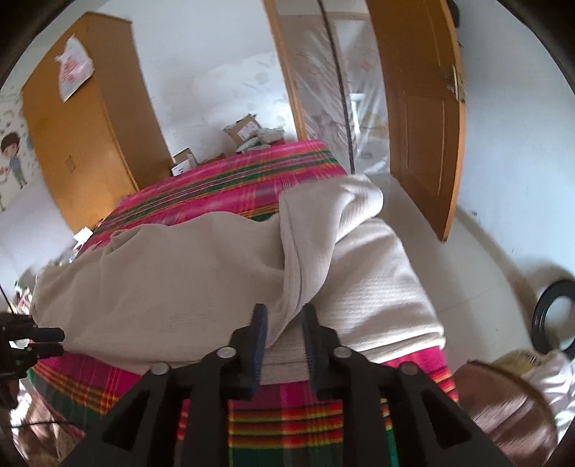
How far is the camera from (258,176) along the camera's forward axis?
45.6 cm

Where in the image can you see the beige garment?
[201, 287]

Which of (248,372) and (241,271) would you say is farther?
(241,271)

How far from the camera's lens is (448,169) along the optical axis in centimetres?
87.1

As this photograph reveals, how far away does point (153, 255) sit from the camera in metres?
0.262

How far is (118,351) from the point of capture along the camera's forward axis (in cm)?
16.4

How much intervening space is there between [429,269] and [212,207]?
3.559ft

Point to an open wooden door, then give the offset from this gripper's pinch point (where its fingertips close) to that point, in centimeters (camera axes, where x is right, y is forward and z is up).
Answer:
(424, 107), offset (82.4, 77.5, 89.4)

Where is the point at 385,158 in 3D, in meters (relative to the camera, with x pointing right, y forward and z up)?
(0.952, 1.818, 0.895)

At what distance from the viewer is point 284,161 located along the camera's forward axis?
1.630 feet

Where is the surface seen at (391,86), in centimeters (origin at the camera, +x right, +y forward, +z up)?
(83.1, 121.5, 130.2)

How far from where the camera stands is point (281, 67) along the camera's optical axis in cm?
108.3

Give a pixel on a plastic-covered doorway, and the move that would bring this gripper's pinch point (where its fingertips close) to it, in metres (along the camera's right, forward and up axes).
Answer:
[323, 90], offset (0.305, 1.279, 1.340)

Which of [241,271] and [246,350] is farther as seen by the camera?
[241,271]

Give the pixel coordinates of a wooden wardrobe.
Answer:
(82, 143)

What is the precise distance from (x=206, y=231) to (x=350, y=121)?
1.846 m

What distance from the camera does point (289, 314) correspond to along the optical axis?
0.150 metres

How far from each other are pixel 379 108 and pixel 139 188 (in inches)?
76.62

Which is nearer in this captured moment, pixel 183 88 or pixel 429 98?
pixel 429 98

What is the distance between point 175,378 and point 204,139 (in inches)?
65.68

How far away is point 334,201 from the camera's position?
0.237 metres
